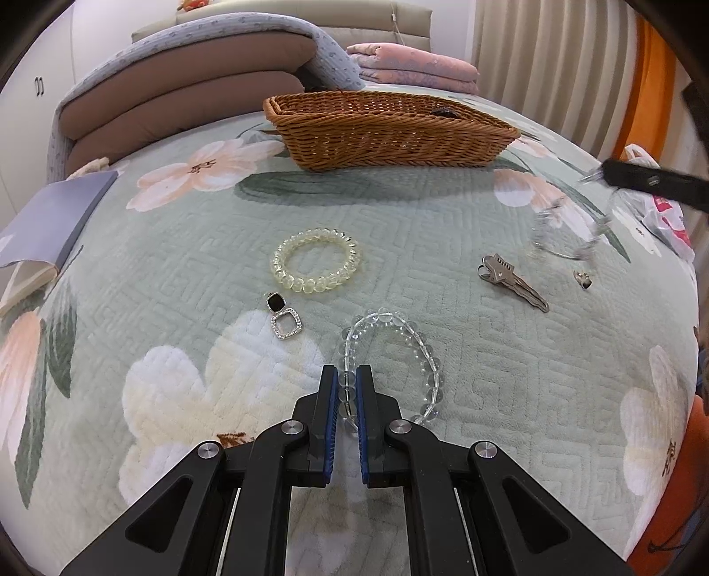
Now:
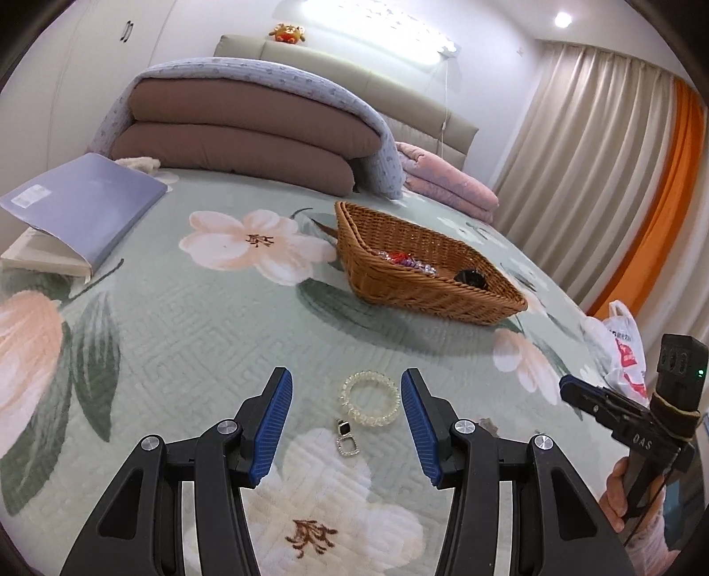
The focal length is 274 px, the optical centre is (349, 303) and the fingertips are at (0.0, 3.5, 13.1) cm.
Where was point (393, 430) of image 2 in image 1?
[351, 292]
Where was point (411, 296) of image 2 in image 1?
[365, 148]
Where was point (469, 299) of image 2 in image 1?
[439, 131]
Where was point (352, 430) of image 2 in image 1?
[289, 302]
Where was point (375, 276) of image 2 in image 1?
[304, 135]
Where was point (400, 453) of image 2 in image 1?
[363, 322]
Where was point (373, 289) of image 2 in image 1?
[314, 152]
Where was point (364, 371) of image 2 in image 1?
[304, 232]
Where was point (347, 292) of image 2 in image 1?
[295, 171]
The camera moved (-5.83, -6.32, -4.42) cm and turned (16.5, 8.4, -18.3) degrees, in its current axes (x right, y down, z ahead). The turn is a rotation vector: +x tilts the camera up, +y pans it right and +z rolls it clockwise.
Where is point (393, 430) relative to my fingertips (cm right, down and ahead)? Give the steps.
Match in image 1: (351, 292)
Lens distortion: small
With the camera's turn undone = (351, 292) rotated by (-16.5, -8.4, 18.3) degrees = (301, 366)
Disparity in x = 301 − 393 = -92 px
Pixels from centre = 301 − 349 = -48 px
Depth = (focal length × move right − pixels from centre × move ahead) / disparity = (274 × (-5.83) − (-48) × (-4.42)) / (-92) = (-1597.42 − 212.16) / (-92) = -1809.58 / (-92) = 19.7 cm
Right of the camera ≈ 3.5 cm
Down from the camera ≈ 10.0 cm
From the fingertips = (right, down, depth) − fingertips = (3.5, 10.0, 19.7) − (0.0, 3.5, 13.1) = (3.5, 6.5, 6.6) cm
Would closing now pinch that exact spot? no
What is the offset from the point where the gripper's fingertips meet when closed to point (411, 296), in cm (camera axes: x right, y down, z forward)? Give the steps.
Match in image 1: (365, 148)
Lens distortion: too large to triangulate
Depth by eye ≈ 30.5 cm
Right of the camera ≈ 7.1 cm
Down from the camera ≈ -0.7 cm
From the fingertips = (right, down, depth) − fingertips = (7.1, -0.7, 30.5) − (0.0, 3.5, 13.1) = (7.1, -4.2, 17.4) cm
Would closing now pinch that exact spot? no
